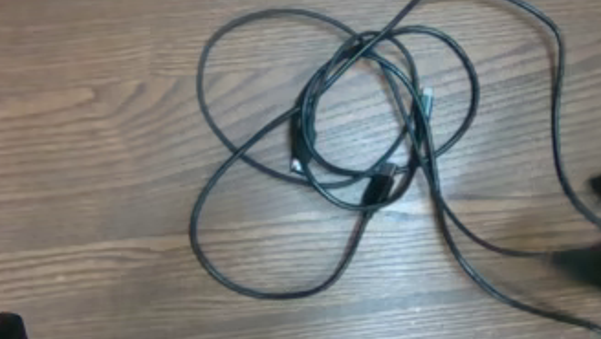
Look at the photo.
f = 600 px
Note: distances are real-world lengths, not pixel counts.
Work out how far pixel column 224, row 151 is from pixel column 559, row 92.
11.1in

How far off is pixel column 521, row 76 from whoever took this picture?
19.2in

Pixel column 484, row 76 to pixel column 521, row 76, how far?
1.2in

